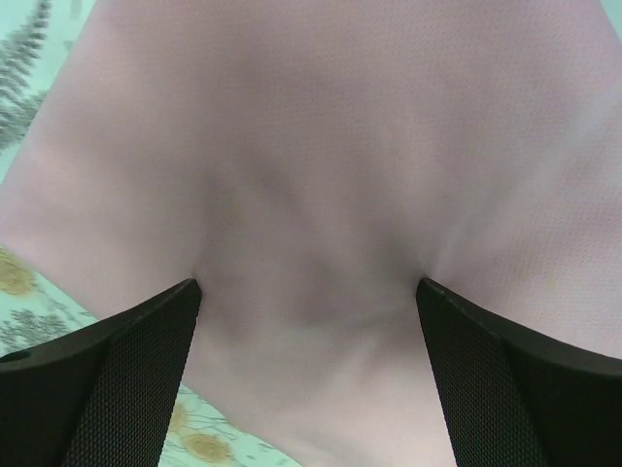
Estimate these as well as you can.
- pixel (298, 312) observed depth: 0.159 metres
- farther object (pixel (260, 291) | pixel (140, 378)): pixel (260, 291)
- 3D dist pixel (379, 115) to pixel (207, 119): 0.056 metres
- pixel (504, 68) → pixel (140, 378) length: 0.134 metres
